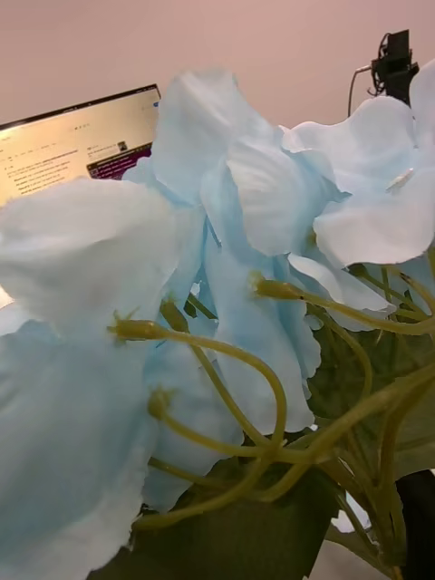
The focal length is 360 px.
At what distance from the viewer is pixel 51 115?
6.268 ft

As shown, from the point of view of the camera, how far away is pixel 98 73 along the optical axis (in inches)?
71.42

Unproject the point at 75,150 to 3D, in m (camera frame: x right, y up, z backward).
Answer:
(-0.766, 0.784, -1.976)

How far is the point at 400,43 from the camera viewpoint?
798 mm

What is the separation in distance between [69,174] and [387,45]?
1.657m

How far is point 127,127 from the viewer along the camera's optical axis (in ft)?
6.528

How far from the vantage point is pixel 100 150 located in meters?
2.008

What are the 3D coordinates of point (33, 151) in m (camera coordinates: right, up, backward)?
(-0.956, 0.742, -1.877)

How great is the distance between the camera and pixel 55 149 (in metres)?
1.938

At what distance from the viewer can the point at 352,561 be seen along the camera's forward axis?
0.302m

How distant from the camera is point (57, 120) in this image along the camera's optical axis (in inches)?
76.11

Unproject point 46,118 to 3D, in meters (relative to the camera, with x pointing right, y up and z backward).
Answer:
(-0.899, 0.936, -1.908)

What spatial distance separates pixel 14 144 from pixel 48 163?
179 millimetres

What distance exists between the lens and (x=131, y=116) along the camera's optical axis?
6.458ft
